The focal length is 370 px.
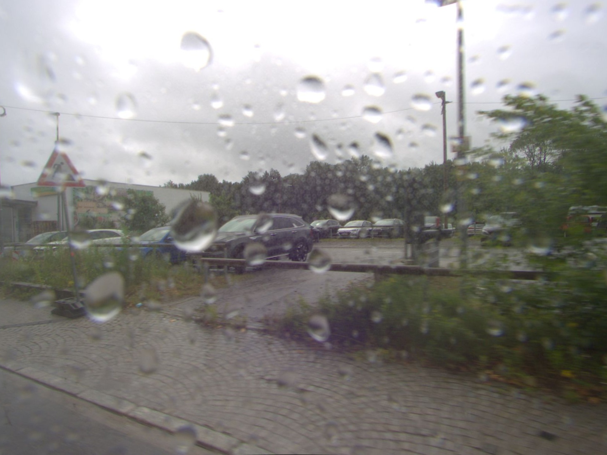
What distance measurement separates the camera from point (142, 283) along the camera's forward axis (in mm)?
8030

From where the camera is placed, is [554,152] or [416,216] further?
[416,216]

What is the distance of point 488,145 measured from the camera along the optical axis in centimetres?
464

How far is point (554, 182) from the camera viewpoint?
398 centimetres

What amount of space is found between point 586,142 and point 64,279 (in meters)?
9.33

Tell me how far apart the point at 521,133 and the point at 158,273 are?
302 inches

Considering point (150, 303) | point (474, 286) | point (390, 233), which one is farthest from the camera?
point (390, 233)

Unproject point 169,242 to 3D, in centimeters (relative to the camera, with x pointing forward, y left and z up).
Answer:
(1288, 473, -51)

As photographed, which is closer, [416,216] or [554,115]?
[554,115]

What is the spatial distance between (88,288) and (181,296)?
7.07ft

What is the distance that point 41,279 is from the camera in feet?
25.8

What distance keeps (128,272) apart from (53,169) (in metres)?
2.67

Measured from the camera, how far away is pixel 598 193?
3.79 m

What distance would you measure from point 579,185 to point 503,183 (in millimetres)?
678

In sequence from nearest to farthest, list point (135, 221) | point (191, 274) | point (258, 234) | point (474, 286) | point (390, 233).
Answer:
1. point (474, 286)
2. point (191, 274)
3. point (258, 234)
4. point (390, 233)
5. point (135, 221)

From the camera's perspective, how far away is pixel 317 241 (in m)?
24.8

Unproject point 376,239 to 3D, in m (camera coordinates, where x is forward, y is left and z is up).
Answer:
(24.39, -4.70, -0.76)

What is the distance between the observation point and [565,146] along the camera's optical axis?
12.2 feet

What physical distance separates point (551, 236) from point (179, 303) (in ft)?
20.0

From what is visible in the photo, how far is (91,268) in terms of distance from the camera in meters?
8.44

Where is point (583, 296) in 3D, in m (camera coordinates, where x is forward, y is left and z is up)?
(3.28, -2.39, -0.57)

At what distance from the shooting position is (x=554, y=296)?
402cm

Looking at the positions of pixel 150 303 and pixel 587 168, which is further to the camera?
pixel 150 303
